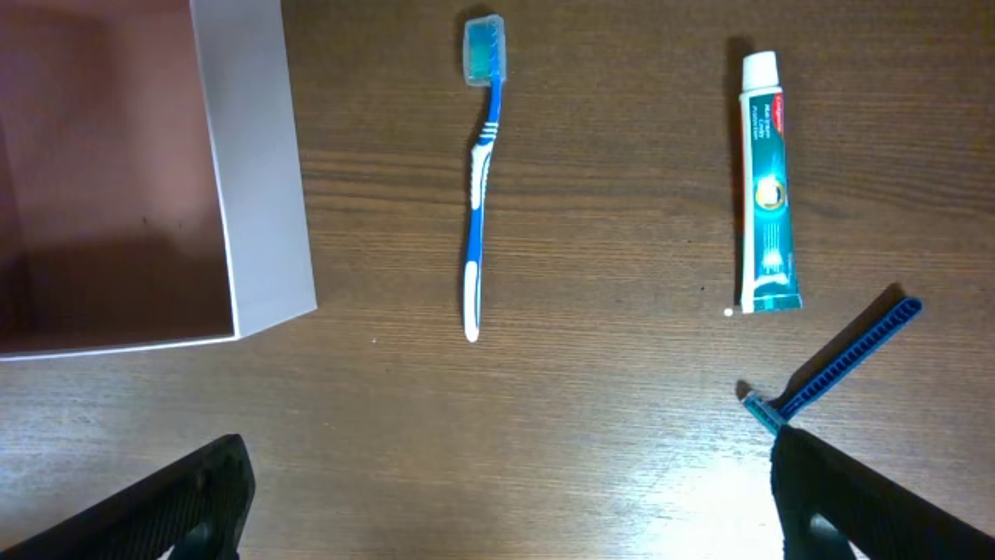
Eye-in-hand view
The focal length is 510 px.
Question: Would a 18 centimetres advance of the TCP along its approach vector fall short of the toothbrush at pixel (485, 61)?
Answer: yes

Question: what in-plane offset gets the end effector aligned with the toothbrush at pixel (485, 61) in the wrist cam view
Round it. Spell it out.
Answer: one centimetre left, six centimetres up

